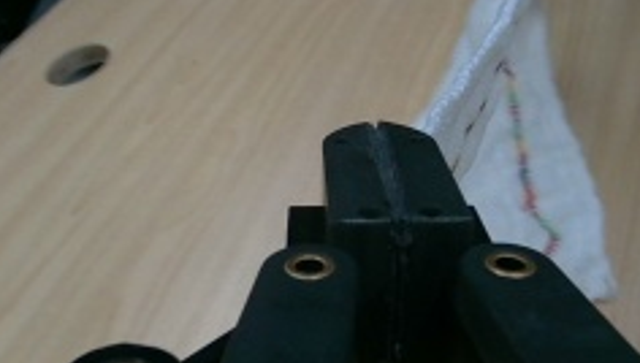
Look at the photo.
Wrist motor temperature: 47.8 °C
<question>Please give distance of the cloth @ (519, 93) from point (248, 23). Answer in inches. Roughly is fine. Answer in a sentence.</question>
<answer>The direct distance between the cloth @ (519, 93) and point (248, 23) works out to 8 inches.</answer>
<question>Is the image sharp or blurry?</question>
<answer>Somewhat blurry</answer>
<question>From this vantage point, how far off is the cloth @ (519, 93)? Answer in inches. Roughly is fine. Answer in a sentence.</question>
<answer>The distance from the camera to the cloth @ (519, 93) comes out to 12 inches.</answer>
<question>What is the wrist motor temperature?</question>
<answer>47.8 °C</answer>
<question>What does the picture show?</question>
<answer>A black gripper with closed jaws is next to a white cloth with colourful stitching on a light wood-look surface that has a round hole in it.</answer>
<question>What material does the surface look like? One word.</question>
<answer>Wood</answer>
